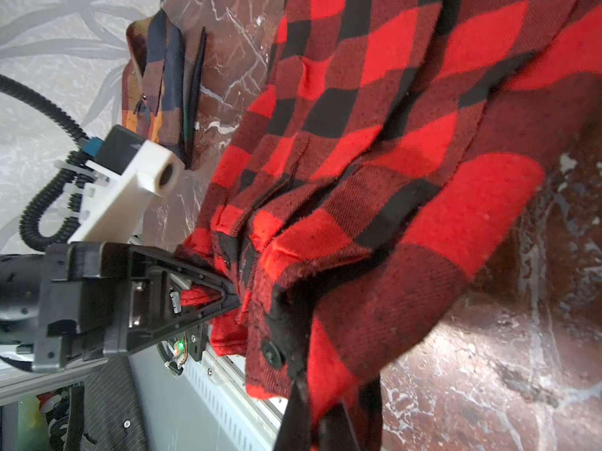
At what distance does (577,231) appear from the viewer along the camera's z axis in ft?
0.429

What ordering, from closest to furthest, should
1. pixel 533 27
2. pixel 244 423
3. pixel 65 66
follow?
pixel 533 27 → pixel 244 423 → pixel 65 66

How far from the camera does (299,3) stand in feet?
0.753

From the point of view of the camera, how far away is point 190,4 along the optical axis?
46.5cm

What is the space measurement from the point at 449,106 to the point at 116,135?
0.692 feet

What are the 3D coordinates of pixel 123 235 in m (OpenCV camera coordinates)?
(-0.130, 0.007, 0.205)

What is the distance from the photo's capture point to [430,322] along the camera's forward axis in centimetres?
8.8

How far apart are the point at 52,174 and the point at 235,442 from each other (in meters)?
0.598

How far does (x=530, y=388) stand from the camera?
141 mm

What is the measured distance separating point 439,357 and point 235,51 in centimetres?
39.1

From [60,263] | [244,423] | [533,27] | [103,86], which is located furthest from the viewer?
[103,86]

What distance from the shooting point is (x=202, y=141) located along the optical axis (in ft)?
1.385

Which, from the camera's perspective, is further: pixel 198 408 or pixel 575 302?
pixel 198 408

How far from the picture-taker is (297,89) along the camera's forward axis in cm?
21.7

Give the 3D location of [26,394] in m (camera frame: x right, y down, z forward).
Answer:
(-0.579, 0.336, 0.595)

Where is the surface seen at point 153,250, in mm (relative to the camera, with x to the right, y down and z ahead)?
(-101, 16, 190)

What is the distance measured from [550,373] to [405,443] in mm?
106

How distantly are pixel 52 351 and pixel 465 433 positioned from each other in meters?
0.239

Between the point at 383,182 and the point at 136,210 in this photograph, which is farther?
the point at 136,210

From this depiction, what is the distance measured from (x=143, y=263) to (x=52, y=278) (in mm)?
44

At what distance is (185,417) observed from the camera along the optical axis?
0.435 meters

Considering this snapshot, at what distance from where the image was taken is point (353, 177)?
0.397 feet

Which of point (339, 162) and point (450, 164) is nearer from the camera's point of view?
point (450, 164)
